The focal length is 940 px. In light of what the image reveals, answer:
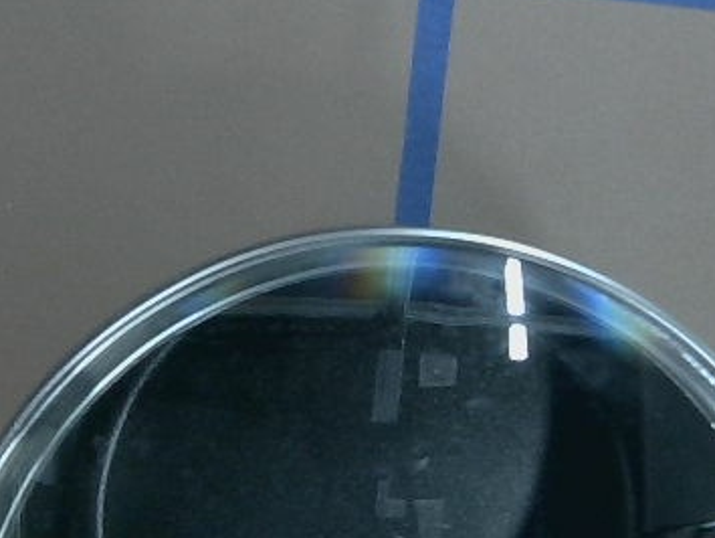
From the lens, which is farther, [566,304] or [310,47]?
[310,47]

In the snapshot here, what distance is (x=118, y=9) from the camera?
0.840 feet

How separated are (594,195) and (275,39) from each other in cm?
10.0

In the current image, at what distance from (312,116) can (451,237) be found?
76mm

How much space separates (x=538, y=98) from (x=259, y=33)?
8.0 cm

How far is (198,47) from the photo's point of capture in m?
0.258

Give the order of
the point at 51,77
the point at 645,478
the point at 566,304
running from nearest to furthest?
1. the point at 566,304
2. the point at 645,478
3. the point at 51,77

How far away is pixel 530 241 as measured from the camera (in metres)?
0.267

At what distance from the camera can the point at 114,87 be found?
0.258 meters

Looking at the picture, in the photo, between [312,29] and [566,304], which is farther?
[312,29]

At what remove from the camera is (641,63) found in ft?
0.866

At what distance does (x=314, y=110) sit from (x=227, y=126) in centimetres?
2.5

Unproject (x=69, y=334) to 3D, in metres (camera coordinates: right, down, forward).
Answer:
(-0.080, 0.018, 0.262)

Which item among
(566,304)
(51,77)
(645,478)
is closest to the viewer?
(566,304)

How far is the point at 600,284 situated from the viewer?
0.206 m

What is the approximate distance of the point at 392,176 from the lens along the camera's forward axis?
10.36 inches

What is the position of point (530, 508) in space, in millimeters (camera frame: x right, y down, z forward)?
(44, 61, 245)

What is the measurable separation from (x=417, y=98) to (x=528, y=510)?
11.5 cm

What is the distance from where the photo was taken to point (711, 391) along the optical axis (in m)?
0.206

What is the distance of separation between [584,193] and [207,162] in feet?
0.351

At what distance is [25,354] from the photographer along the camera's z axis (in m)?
0.262

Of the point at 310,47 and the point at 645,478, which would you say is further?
the point at 310,47

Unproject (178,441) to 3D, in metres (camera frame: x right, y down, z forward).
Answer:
(-0.045, 0.043, 0.239)
